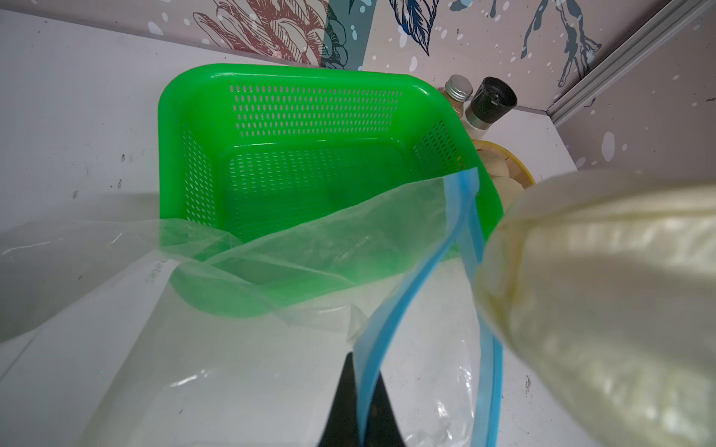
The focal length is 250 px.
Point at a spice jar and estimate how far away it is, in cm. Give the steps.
Location: (456, 92)
Endpoints: (449, 101), (471, 85)
Size in the image = √((471 - 449)² + (101 - 85)²) = 27 px
Actual size ≈ 4.2 cm
Depth = focal length × actual size / size in the image = 250 × 4.2 / 27 = 38.9 cm
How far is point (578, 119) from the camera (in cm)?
67.4
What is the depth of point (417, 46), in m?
0.528
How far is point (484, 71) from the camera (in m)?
0.599
